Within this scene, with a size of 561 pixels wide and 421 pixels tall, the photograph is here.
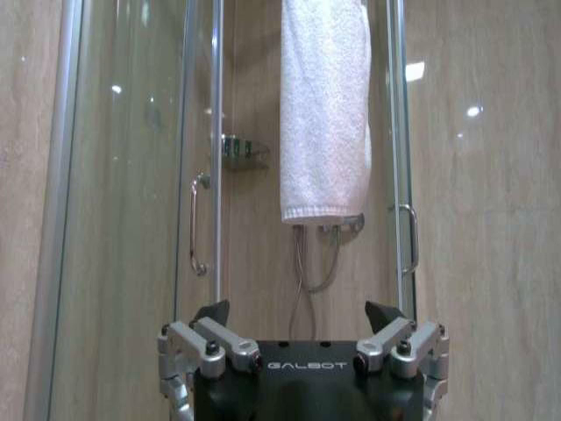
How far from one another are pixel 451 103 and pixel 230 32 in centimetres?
110.9

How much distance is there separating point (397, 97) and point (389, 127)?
0.261 ft

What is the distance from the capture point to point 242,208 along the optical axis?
1443 millimetres

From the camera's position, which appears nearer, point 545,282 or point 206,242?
point 206,242

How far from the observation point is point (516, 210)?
1021 millimetres

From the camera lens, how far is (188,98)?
58.6 cm

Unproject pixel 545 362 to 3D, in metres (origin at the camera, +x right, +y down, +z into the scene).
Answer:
(0.870, 0.368, 0.940)

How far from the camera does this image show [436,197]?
112.1 centimetres

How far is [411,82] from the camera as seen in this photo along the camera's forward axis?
3.956 feet

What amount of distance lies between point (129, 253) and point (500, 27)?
4.634ft

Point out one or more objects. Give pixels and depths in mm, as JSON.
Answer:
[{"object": "hanging towel", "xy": [324, 105], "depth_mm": 483}]

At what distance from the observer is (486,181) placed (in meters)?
1.066

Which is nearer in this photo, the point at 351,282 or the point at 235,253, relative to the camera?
the point at 351,282

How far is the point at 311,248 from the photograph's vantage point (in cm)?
128.3

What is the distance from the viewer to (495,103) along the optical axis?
108.6 centimetres

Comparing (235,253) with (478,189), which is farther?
(235,253)

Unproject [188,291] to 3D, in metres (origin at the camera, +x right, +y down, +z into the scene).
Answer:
(-0.181, 0.110, 0.542)

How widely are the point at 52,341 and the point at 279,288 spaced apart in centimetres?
85.0
